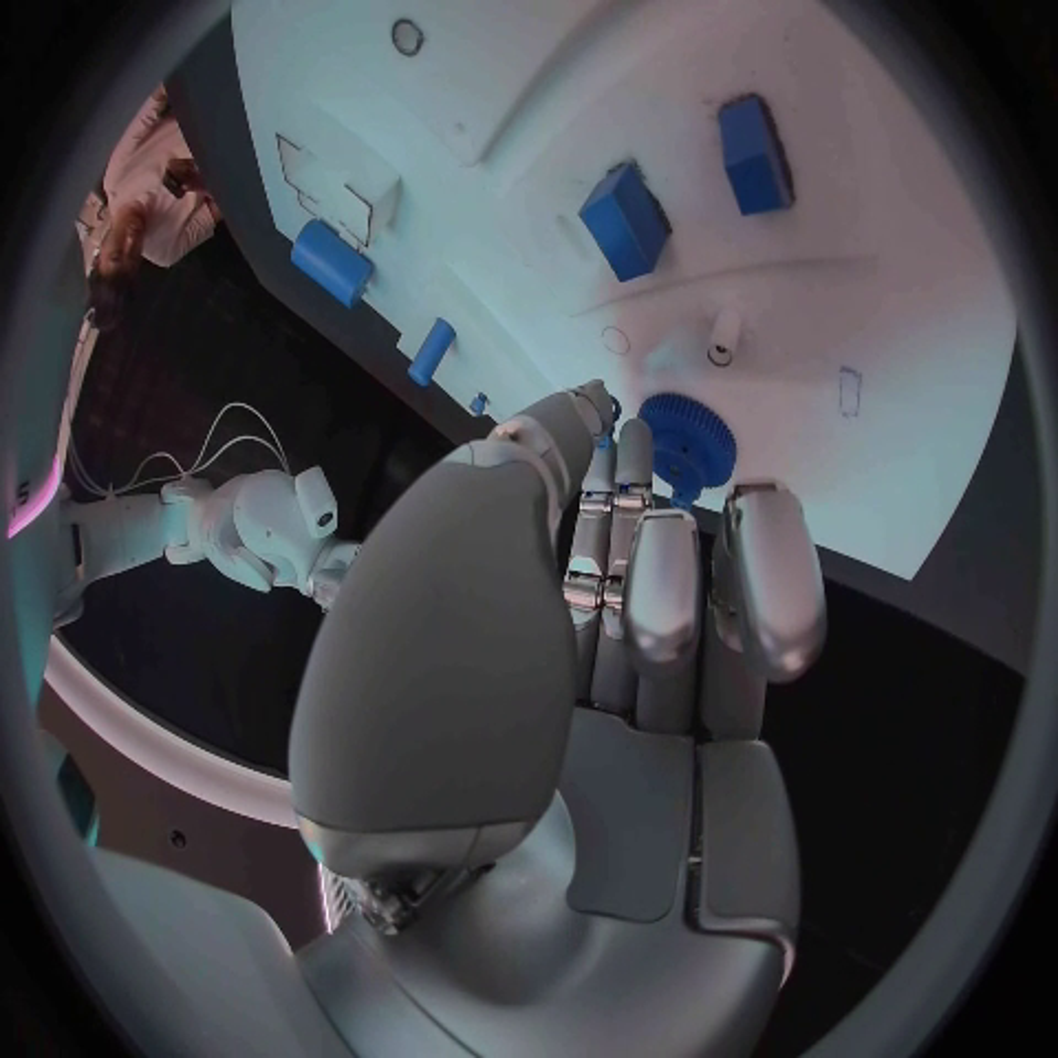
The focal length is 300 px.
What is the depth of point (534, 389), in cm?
20.4
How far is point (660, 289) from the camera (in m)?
0.09
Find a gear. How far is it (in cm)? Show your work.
Pixel: (686, 441)
Edges: (653, 394), (716, 485)
Apparent size = √((716 - 653)² + (485 - 394)²) = 111 px
Actual size ≈ 5.4 cm
Depth = focal length × actual size / apparent size = 300 × 5.4 / 111 = 14.6 cm
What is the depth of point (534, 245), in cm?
9.8
